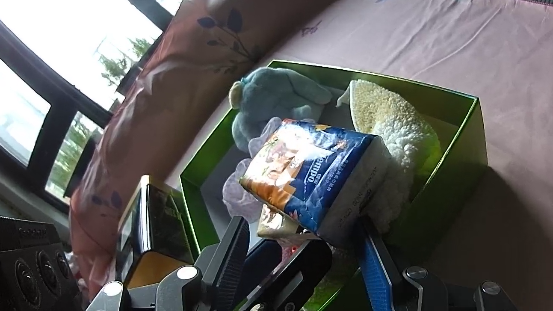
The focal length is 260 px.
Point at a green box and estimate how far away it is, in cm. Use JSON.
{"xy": [454, 115], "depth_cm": 14.4}
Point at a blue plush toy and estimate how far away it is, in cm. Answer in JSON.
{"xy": [267, 93], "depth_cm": 26.2}
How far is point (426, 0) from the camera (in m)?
0.325
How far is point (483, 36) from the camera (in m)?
0.223
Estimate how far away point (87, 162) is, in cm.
108.8
